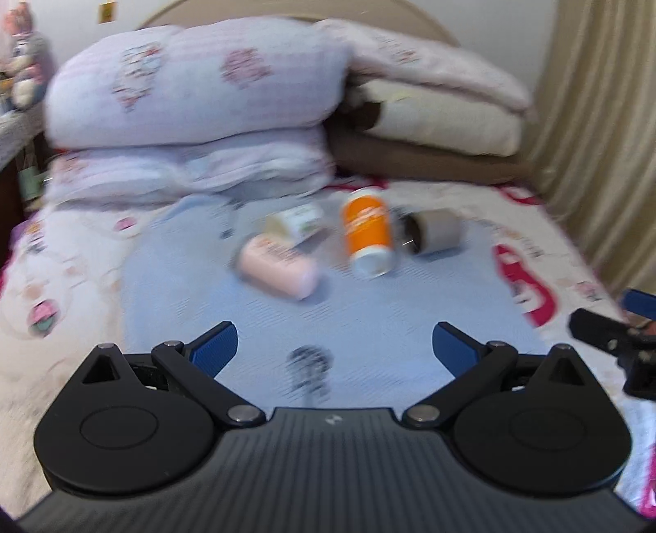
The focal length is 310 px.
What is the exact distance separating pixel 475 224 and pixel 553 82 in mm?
1009

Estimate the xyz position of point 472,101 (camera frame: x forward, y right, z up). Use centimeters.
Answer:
(68.2, 37.7, 40.8)

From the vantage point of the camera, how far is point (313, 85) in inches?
19.68

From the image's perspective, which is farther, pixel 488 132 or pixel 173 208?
pixel 488 132

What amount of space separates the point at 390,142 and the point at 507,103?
38.1 centimetres

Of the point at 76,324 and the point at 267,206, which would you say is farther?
the point at 267,206

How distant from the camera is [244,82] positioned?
1.496 feet

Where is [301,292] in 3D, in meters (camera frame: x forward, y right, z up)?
(0.414, -0.040, -0.052)

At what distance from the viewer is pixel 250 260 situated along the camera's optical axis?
1.355 feet

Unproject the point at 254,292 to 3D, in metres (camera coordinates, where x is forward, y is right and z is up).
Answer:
(0.429, -0.110, -0.056)

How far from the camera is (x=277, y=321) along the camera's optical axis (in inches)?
15.84

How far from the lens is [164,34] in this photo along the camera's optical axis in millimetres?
447

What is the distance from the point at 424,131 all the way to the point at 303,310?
541 mm

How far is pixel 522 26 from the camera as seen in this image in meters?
0.875

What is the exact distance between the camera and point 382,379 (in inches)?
14.17

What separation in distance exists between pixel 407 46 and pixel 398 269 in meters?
0.561

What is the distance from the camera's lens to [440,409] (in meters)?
0.061

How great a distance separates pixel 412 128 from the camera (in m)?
0.682

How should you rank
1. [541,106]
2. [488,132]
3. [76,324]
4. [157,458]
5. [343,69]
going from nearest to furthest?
[157,458], [76,324], [343,69], [488,132], [541,106]

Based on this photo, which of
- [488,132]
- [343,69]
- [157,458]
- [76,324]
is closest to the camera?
[157,458]

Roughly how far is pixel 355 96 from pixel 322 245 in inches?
15.21

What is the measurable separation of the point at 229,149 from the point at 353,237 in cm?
30.3

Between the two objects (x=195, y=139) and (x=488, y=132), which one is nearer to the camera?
(x=195, y=139)
